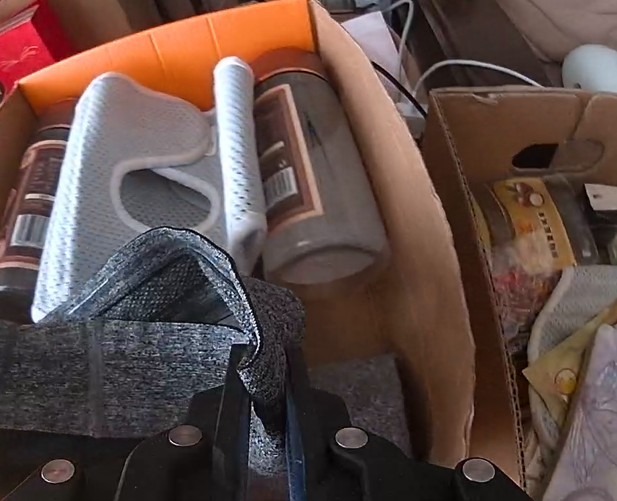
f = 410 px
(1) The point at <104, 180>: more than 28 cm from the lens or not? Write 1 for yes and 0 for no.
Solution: 0
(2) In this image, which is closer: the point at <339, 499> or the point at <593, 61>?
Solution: the point at <339, 499>
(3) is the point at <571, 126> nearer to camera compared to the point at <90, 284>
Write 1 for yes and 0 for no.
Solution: 0
